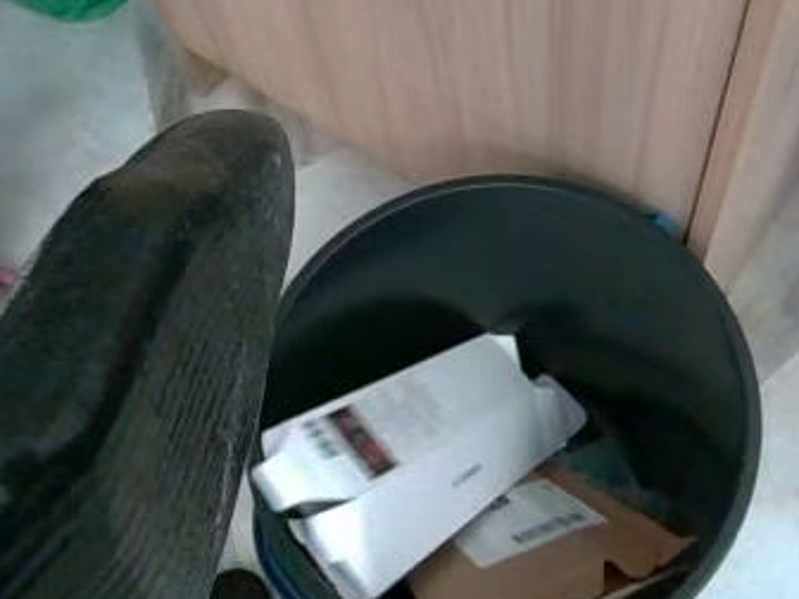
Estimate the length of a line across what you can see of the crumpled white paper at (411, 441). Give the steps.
Physical span ≈ 11.3 cm
Edges: (367, 385), (474, 519)
Apparent span = √((474 - 367)² + (519 - 385)²) = 171 px
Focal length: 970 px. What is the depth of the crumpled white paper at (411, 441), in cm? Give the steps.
Depth = focal length · physical span / apparent span = 970 · 11.3 / 171 = 64.1 cm
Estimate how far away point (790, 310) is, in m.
0.86
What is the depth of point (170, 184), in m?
0.07
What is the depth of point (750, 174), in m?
0.59
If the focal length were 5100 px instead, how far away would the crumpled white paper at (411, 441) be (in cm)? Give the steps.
Depth = focal length · physical span / apparent span = 5100 · 11.3 / 171 = 337.0 cm
